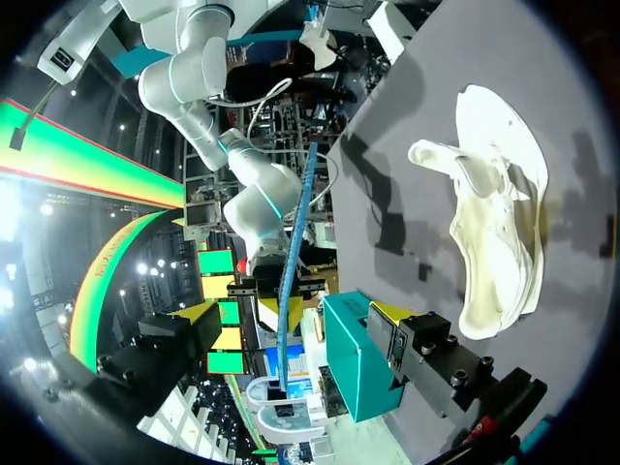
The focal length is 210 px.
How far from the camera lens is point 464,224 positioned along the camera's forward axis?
15.9cm

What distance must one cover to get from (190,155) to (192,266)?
216.20 inches

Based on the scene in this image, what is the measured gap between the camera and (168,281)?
523.3 cm

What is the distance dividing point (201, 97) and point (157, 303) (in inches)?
247.87

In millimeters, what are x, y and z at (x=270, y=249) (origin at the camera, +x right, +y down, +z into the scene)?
(-57, 31, 357)

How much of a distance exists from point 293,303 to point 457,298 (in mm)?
283

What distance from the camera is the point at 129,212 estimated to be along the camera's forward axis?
3865 millimetres

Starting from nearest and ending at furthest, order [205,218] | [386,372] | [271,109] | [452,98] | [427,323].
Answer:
1. [427,323]
2. [452,98]
3. [386,372]
4. [205,218]
5. [271,109]

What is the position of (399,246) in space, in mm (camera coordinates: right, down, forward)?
(232, 35, 454)

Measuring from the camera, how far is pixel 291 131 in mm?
2421

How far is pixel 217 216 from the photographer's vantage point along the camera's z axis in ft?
7.379

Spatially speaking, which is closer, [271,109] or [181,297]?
[271,109]

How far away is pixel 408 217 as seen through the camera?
40.8 centimetres

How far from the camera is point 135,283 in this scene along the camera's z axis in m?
3.732

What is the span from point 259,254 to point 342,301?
0.420 m

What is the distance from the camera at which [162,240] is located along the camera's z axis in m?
5.068

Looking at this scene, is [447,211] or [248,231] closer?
[447,211]

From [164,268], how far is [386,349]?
6640mm

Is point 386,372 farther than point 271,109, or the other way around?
point 271,109

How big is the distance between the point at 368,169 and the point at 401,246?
25.4 centimetres

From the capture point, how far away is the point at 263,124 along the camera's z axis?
8.214ft

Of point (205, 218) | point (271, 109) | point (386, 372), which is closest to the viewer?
point (386, 372)

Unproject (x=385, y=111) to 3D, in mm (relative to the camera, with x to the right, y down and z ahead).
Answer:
(203, -296, 415)
